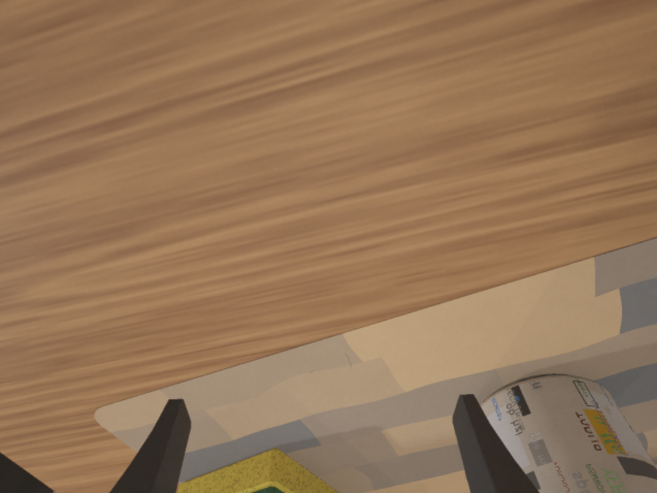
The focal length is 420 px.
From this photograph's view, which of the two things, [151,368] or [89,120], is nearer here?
[89,120]

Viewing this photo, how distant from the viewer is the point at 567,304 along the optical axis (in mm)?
165

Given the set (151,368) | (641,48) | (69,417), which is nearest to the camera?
(641,48)

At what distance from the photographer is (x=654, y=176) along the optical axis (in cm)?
13.3

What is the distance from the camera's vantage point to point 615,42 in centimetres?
11.0

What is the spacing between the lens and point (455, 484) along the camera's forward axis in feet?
0.821

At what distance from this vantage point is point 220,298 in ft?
0.530

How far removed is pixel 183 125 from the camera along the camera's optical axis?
12.2 cm

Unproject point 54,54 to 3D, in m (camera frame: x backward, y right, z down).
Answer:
(-0.110, -0.072, -0.051)

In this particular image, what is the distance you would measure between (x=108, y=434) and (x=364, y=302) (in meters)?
0.157

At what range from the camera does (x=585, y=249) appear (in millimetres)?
150

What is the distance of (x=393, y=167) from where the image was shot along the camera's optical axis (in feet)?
0.428

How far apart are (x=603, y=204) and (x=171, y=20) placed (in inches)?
5.59

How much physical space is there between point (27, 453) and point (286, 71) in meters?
0.246

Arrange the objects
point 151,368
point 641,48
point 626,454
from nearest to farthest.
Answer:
point 641,48 → point 626,454 → point 151,368

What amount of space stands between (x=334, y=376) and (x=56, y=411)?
5.40 inches

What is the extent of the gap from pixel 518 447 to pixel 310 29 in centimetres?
17.1

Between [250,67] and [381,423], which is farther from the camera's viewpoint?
[381,423]

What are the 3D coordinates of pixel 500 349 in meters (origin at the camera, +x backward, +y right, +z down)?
(-0.180, 0.074, 0.044)

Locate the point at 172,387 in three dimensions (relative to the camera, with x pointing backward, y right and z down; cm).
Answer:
(-19.2, -7.2, 6.5)

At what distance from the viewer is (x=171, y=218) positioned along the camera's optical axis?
14.0 cm

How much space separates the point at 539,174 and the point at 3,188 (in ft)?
0.558

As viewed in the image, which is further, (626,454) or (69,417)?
(69,417)
